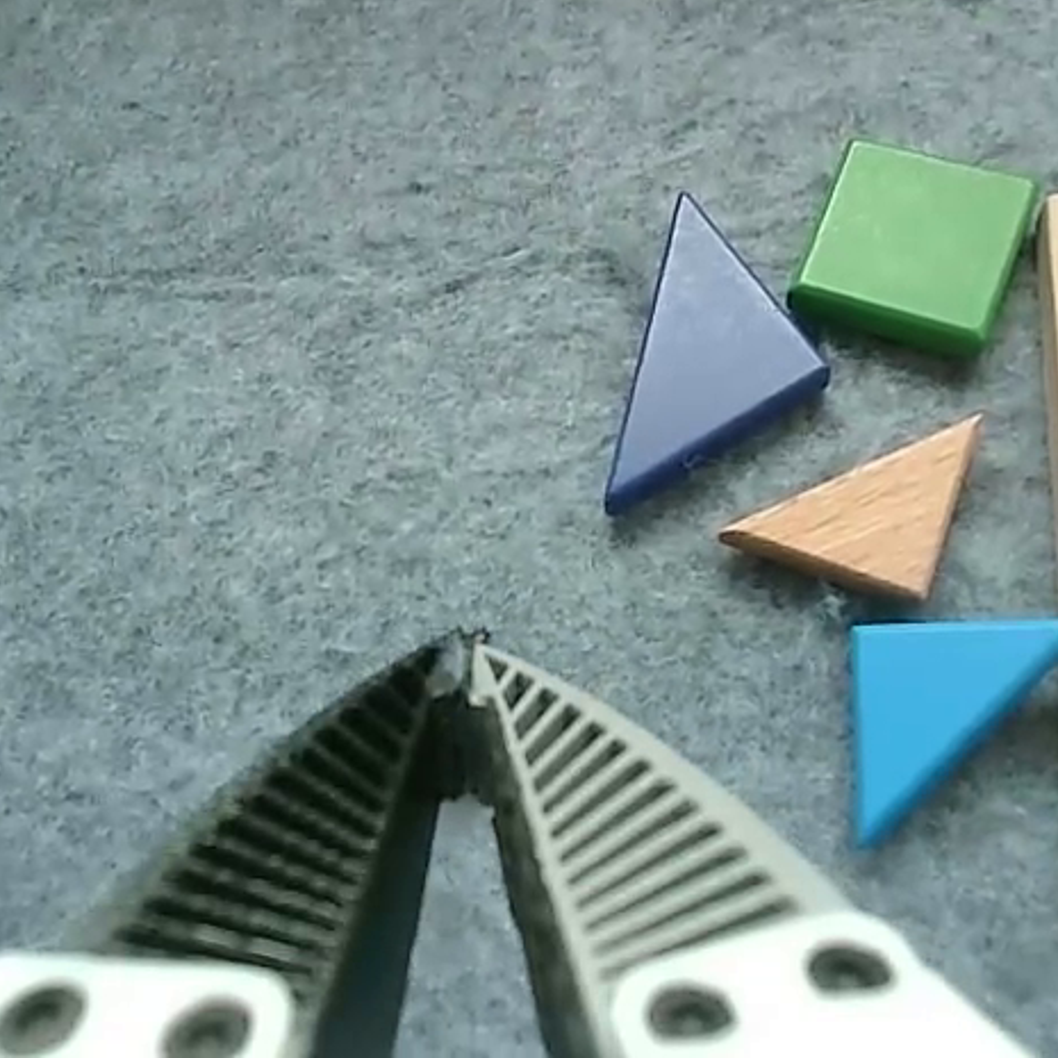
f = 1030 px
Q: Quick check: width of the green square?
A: roughly 3.4 cm
